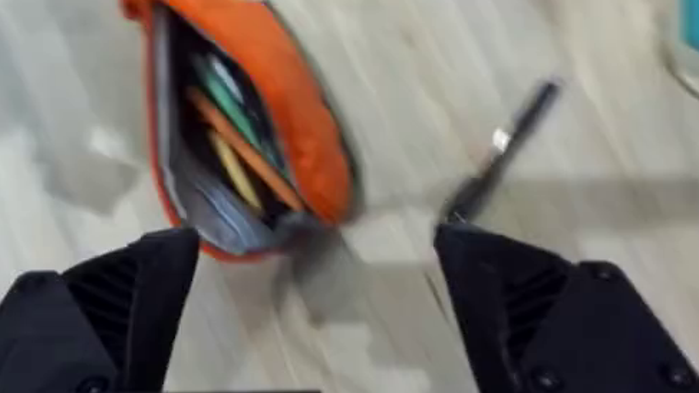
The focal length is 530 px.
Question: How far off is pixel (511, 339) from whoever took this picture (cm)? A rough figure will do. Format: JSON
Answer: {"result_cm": 13}

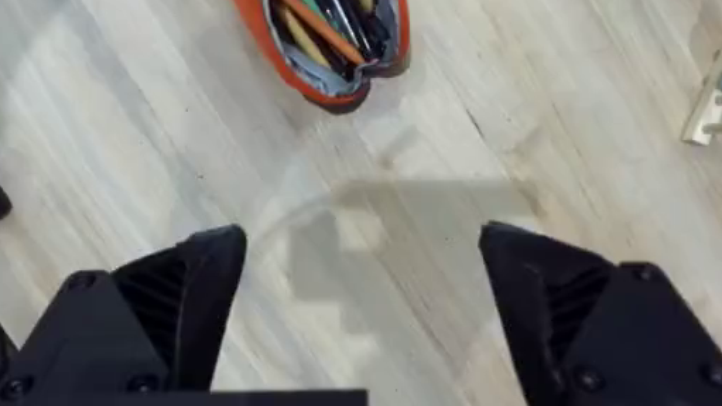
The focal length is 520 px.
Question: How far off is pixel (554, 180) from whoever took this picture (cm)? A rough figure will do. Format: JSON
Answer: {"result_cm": 45}

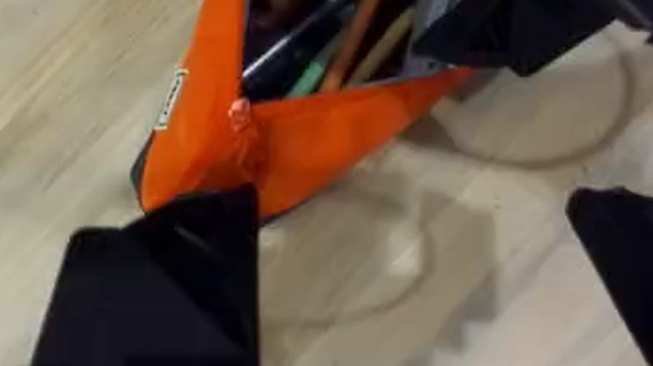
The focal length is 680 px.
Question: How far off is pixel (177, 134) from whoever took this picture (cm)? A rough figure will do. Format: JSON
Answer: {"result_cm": 36}

